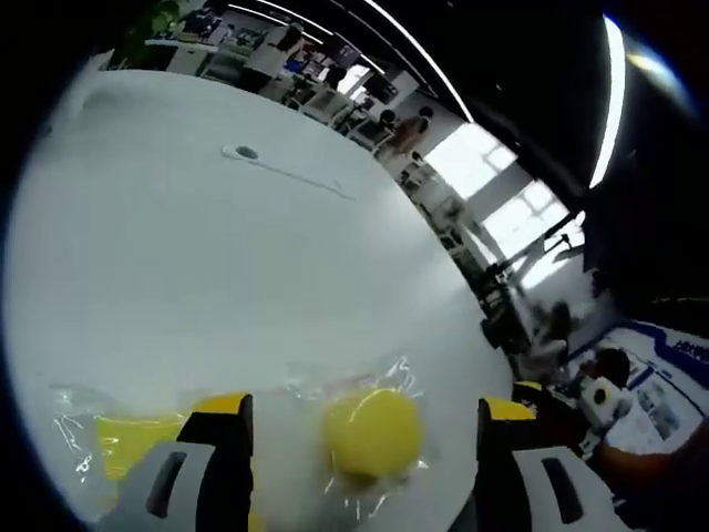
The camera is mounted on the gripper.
Q: What's the z-distance of the spot at pixel x=288, y=102 from the camera? Measure in m. Leave out the unit.
A: 1.90
Q: depth from camera for the spot at pixel x=514, y=228
Measure in m. Leave out the unit.
A: 3.74
Q: At what distance from the camera does the spot at pixel x=444, y=191 appear? Measure in m. Leave out the unit.
A: 4.30
Q: How far back is the spot at pixel x=321, y=170 relative to the spot at pixel x=347, y=316, as seen by the camera? Measure in m. Leave out the unit.
A: 0.20
Q: Give me the range from the camera to the spot at pixel x=195, y=324. Measure in m. Leave out the unit.
A: 0.14
